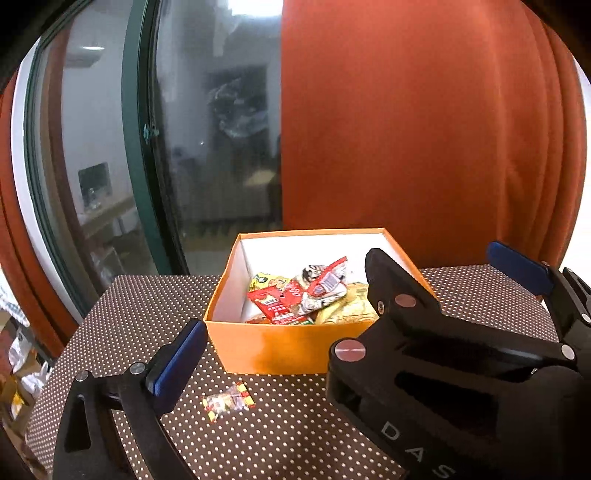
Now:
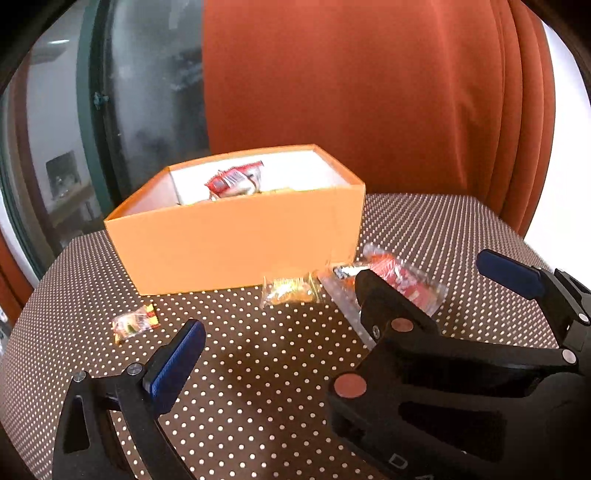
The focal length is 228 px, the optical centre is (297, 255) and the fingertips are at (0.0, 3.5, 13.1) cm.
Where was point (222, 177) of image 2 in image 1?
[320, 282]
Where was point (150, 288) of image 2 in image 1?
[240, 369]
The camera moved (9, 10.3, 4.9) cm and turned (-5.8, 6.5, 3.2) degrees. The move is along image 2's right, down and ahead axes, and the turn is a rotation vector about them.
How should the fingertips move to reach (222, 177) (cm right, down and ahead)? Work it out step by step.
In image 1: (320, 282)
Lens distortion: too large to triangulate
Depth by eye ≈ 27.1 cm
Right of the camera ≈ -9.7 cm
Down from the camera ≈ -10.1 cm
Offset = (right, down, depth) − fingertips = (-9.7, -10.1, 27.1) − (0.0, 3.5, 13.1) = (-9.7, -13.6, 14.0) cm
Would the fingertips close on that exact spot? no
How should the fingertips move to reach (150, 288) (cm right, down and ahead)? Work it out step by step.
In image 1: (240, 369)
Lens distortion: too large to triangulate
Depth by eye ≈ 26.7 cm
Right of the camera ≈ -20.5 cm
Down from the camera ≈ 4.5 cm
Offset = (right, down, depth) − fingertips = (-20.5, 4.5, 26.7) − (0.0, 3.5, 13.1) = (-20.5, 1.0, 13.6) cm
Would the fingertips close on that exact spot? no
